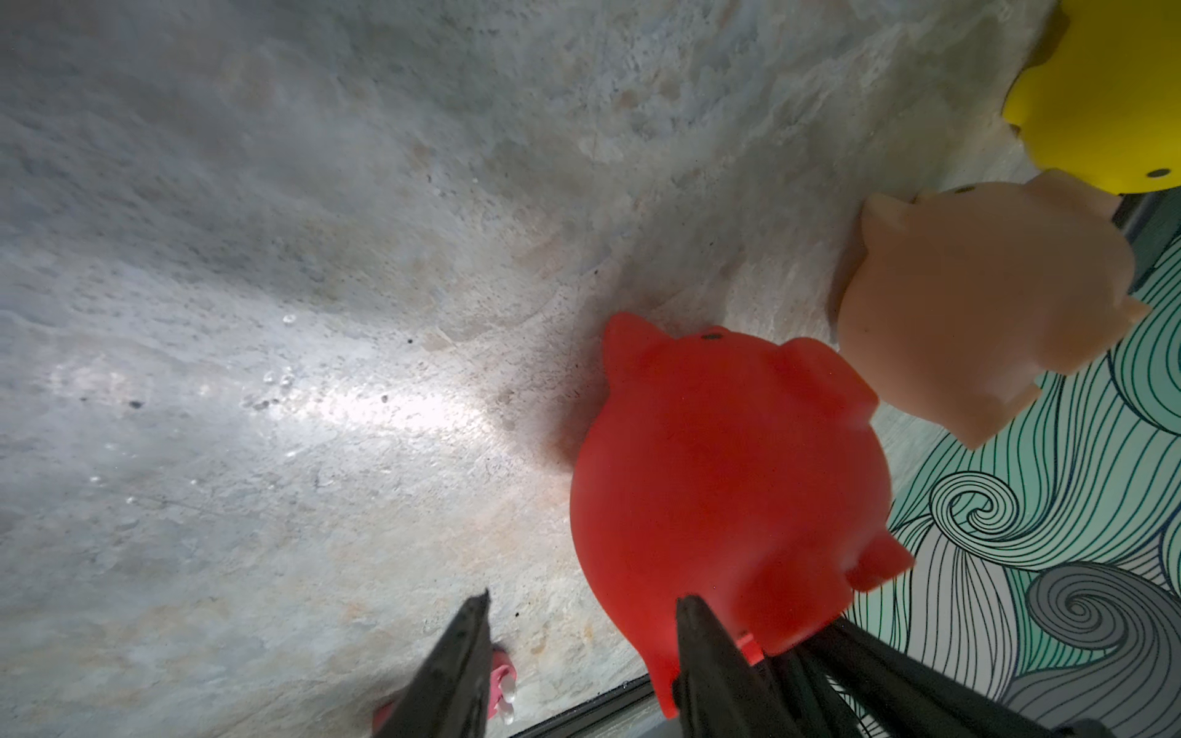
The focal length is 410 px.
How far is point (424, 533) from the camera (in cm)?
16.5
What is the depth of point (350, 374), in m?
0.122
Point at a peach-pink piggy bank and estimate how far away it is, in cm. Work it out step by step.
Location: (986, 296)
Endpoints: (974, 186), (1007, 423)
Apparent size = √((1007 − 974)² + (423 − 186)²) = 239 px
Real size ≈ 10.6 cm
Depth = focal length × real size ÷ apparent size = 410 × 10.6 ÷ 239 = 18.2 cm
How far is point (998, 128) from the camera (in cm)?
26.3
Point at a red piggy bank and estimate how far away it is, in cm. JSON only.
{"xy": [732, 488], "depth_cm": 12.0}
